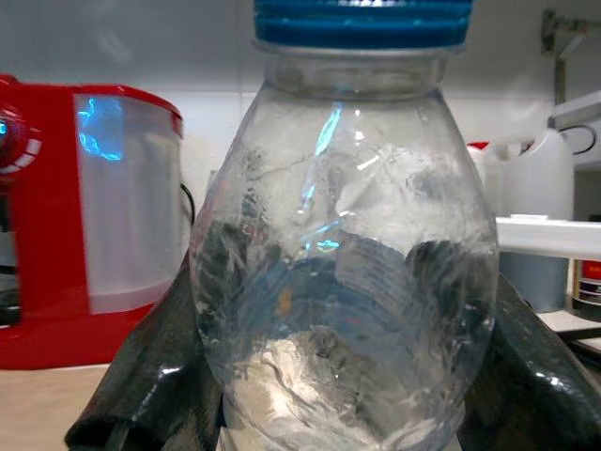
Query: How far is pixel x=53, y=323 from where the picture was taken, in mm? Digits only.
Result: 361
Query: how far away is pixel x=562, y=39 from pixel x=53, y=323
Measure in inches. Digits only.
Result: 34.9
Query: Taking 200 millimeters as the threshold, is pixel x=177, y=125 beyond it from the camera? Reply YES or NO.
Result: YES.
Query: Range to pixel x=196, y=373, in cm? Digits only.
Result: 6.1
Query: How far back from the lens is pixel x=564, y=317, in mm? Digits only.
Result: 488
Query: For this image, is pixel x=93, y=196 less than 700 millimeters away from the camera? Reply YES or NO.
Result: YES.
